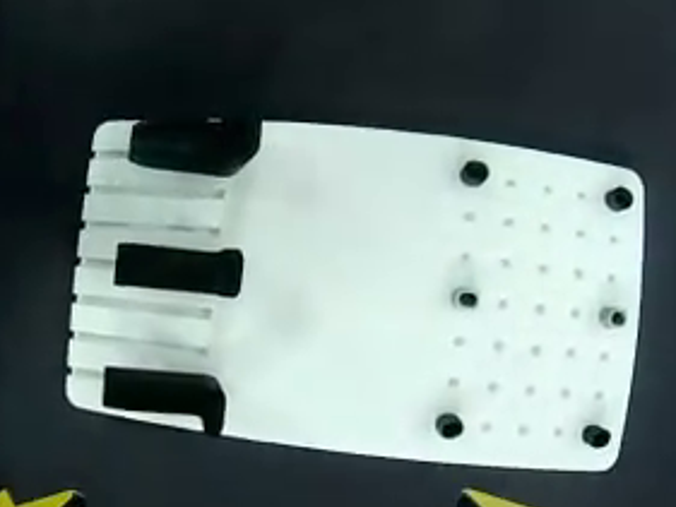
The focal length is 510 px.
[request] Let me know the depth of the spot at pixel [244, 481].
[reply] 0.236 meters
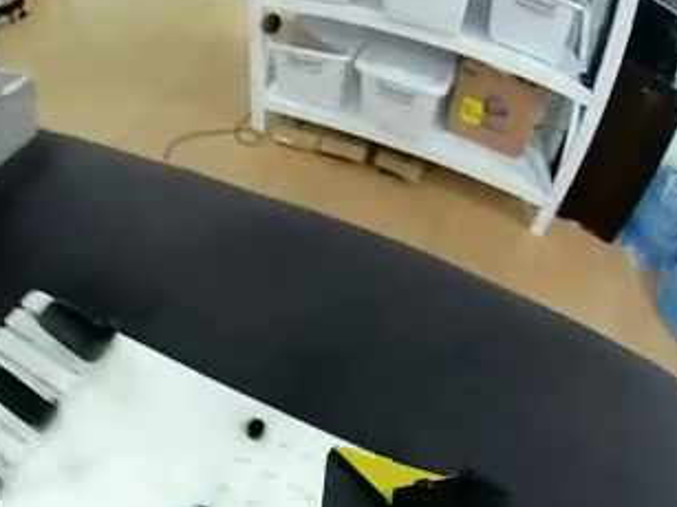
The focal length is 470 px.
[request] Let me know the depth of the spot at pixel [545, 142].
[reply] 1.825 meters
